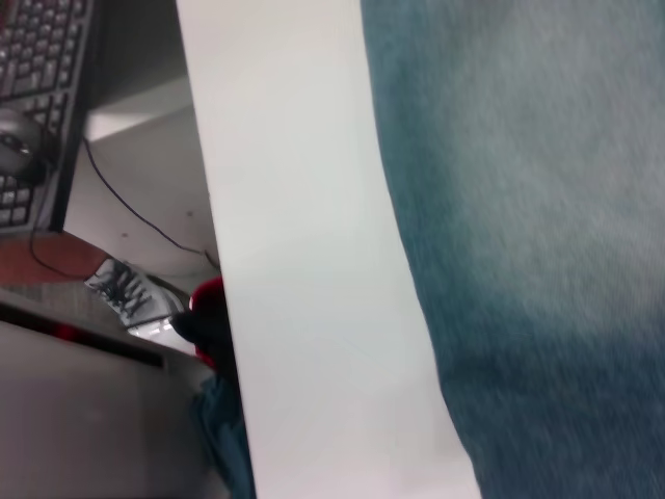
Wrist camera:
- Estimate the camera's range to the surface at (289, 96).
- About 30.5 cm.
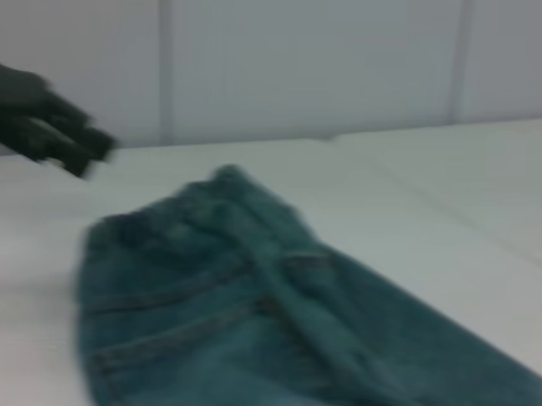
- Estimate the camera's range to the surface at (116, 71).
- About 79.0 cm.
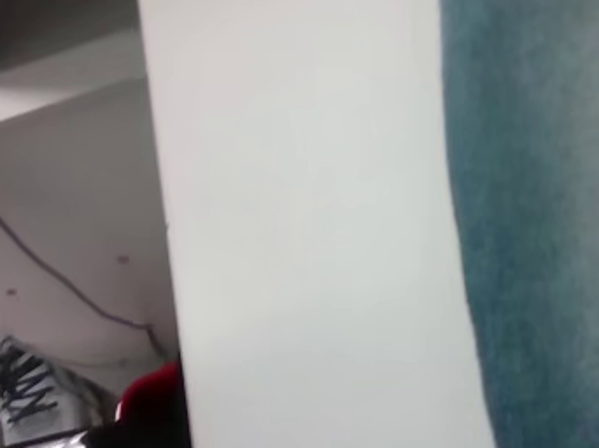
- Estimate the camera's range to the surface at (310, 49).
- About 30.9 cm.
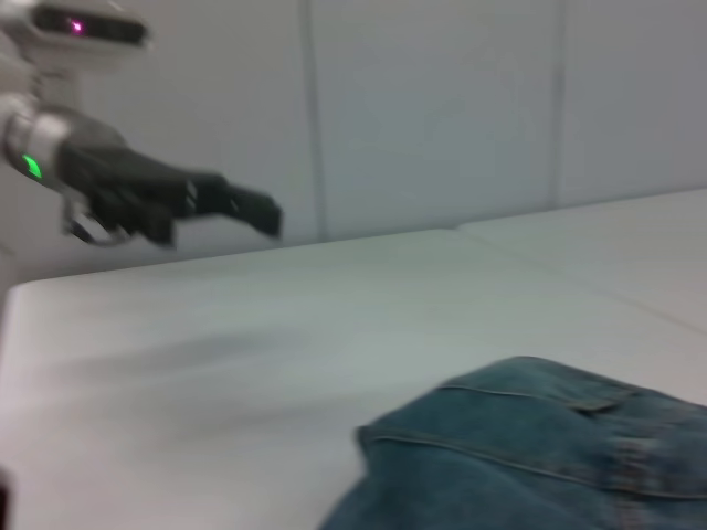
- Estimate the camera's range to the surface at (309, 350).
- About 59.0 cm.
